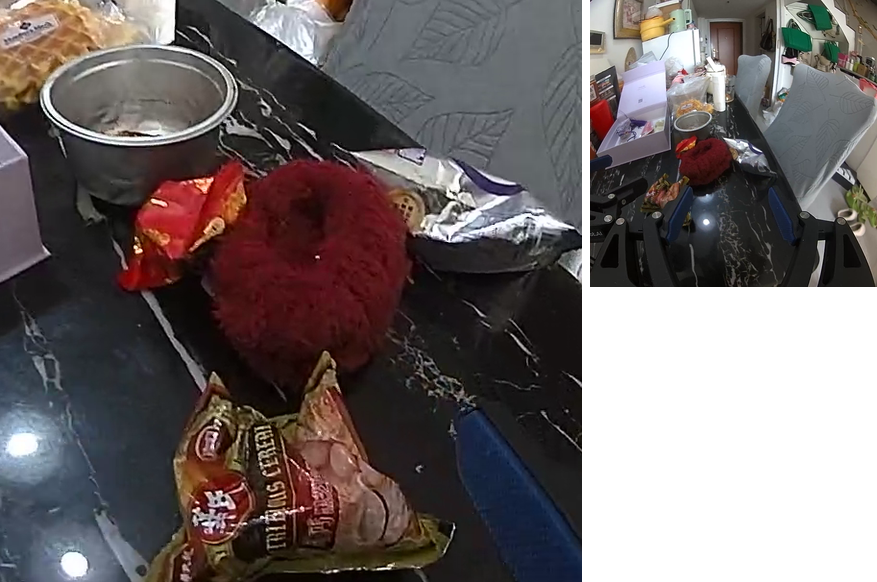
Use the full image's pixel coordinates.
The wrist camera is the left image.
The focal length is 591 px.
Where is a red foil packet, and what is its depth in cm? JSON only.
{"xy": [183, 221], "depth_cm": 23.4}
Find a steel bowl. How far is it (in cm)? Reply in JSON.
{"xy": [140, 120], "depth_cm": 33.8}
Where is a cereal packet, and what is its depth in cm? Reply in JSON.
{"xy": [289, 509], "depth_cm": 14.3}
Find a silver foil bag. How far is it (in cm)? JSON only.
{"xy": [477, 211], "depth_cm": 25.3}
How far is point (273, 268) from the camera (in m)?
0.211
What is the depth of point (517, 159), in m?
0.502
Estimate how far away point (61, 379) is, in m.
0.223
